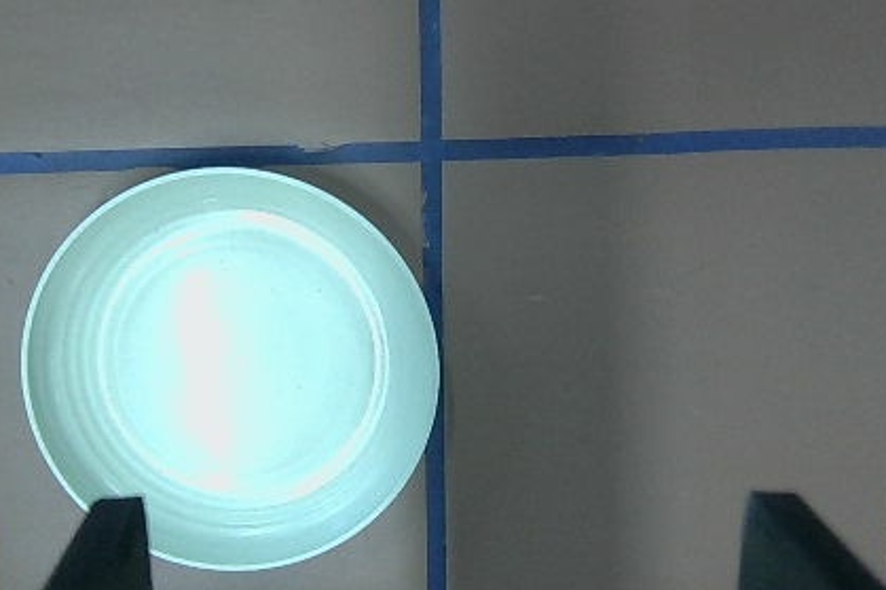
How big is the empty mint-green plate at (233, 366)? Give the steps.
Physical size ≈ 19.9 cm
Edge pixels: (22, 369), (438, 369)
Size in the image = 438 - 22 = 416 px
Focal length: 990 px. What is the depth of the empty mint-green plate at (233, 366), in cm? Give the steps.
Distance = focal length · physical size / size in the image = 990 · 19.9 / 416 = 47.4 cm
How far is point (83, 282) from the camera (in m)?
0.471
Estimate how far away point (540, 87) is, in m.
0.466
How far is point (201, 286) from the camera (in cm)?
47.9
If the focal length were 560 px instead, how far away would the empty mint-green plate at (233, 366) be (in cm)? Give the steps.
Distance = focal length · physical size / size in the image = 560 · 19.9 / 416 = 26.8 cm
